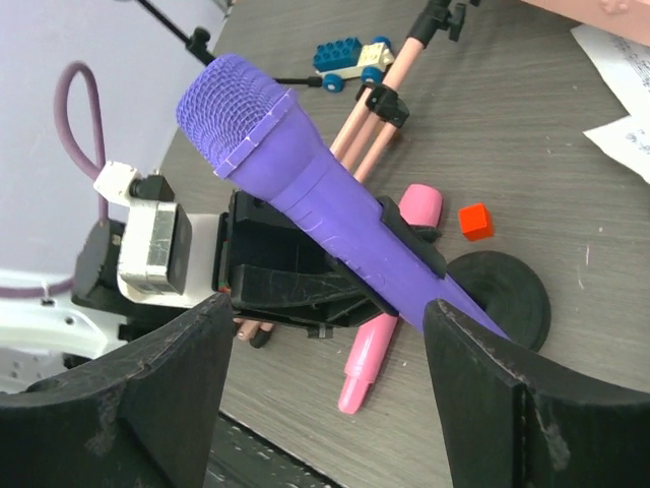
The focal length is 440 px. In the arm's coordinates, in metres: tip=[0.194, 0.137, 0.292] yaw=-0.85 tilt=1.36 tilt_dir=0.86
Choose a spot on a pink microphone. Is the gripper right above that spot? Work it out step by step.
Pink microphone: pixel (420, 205)
Where the gripper would land: (515, 393)
Error right in the image: about -0.050 m
Error up in the image: about 0.175 m
Image right, in the arm's axes = (cos(yaw), sin(yaw)) = (cos(-0.85), sin(-0.85)) = (0.660, -0.751)
Image up, in the arm's axes = (-sin(yaw), cos(yaw)) = (0.751, 0.660)
Move = error right * image right + error up * image up = -0.050 * (0.660, -0.751) + 0.175 * (0.751, 0.660) = (0.098, 0.153) m
Target = tip + move = (0.194, 0.137) + (0.098, 0.153) = (0.292, 0.290) m
Distance to move = sqrt(0.098^2 + 0.153^2) = 0.182 m
Lined up (within 0.02 m)? 0.182 >= 0.02, so no
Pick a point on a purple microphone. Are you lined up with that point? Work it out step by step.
Purple microphone: pixel (247, 126)
Where the gripper would land: (515, 393)
Error right in the image: about -0.021 m
Error up in the image: about 0.068 m
Image right, in the arm's axes = (cos(yaw), sin(yaw)) = (cos(-0.85), sin(-0.85)) = (0.660, -0.751)
Image up, in the arm's axes = (-sin(yaw), cos(yaw)) = (0.751, 0.660)
Move = error right * image right + error up * image up = -0.021 * (0.660, -0.751) + 0.068 * (0.751, 0.660) = (0.037, 0.061) m
Target = tip + move = (0.194, 0.137) + (0.037, 0.061) = (0.231, 0.198) m
Distance to move = sqrt(0.037^2 + 0.061^2) = 0.071 m
Lined up (within 0.02 m)? 0.071 >= 0.02, so no
